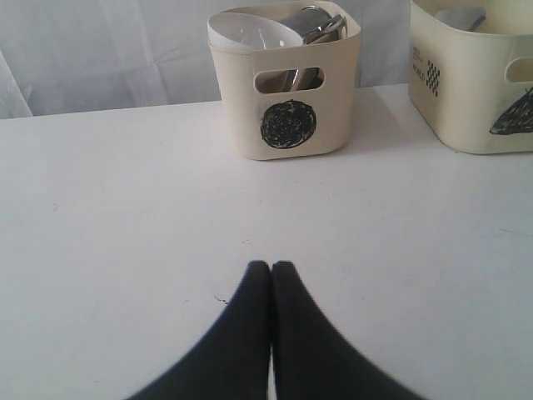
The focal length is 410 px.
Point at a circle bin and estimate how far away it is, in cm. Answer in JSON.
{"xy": [333, 109], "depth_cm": 53.8}
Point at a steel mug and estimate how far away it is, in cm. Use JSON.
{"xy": [308, 20], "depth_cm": 58.5}
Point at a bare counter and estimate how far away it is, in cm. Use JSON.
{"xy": [126, 209], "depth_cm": 50.2}
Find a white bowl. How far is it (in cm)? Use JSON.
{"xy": [251, 28], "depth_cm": 59.9}
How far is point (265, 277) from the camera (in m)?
0.10
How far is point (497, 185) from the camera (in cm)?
48.4
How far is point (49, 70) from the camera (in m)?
0.83
